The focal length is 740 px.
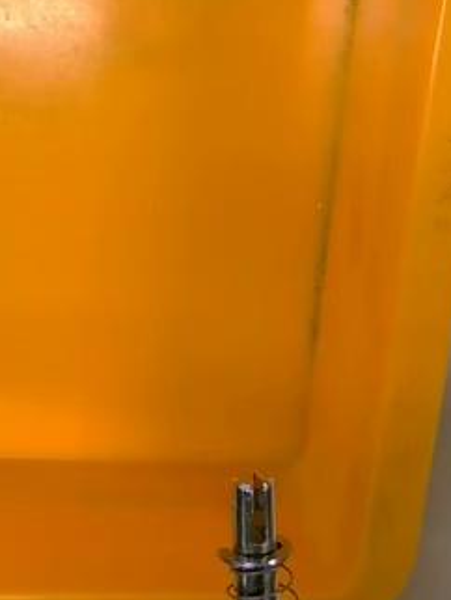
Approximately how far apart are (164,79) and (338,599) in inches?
6.32

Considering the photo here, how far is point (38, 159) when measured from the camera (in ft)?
0.75

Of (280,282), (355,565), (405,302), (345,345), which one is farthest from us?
(280,282)

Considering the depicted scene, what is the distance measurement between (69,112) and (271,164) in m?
0.06

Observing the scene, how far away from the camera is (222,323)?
248 mm

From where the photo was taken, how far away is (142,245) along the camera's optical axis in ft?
0.78

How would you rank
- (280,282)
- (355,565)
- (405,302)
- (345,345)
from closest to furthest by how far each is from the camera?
(405,302) < (355,565) < (345,345) < (280,282)

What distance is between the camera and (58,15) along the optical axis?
217 mm

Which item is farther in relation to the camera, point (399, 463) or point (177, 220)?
point (177, 220)

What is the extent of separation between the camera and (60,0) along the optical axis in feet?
0.71

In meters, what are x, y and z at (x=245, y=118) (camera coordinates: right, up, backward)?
(0.006, 0.057, -0.229)

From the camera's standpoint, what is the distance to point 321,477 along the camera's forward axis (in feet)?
0.78

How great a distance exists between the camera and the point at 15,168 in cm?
22.9

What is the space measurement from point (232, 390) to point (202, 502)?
1.52 inches

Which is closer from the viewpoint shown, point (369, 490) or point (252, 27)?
point (369, 490)

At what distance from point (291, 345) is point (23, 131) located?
0.363ft

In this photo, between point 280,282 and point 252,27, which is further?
point 280,282

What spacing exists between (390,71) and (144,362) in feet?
0.40

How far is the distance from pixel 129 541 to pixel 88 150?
4.72 inches

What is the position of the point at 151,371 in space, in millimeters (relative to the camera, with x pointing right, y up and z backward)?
(-25, -24, -250)

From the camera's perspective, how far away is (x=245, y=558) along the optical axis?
0.330ft

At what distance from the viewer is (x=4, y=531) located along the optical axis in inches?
8.74

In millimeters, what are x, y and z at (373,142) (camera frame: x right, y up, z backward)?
(41, 44, -202)
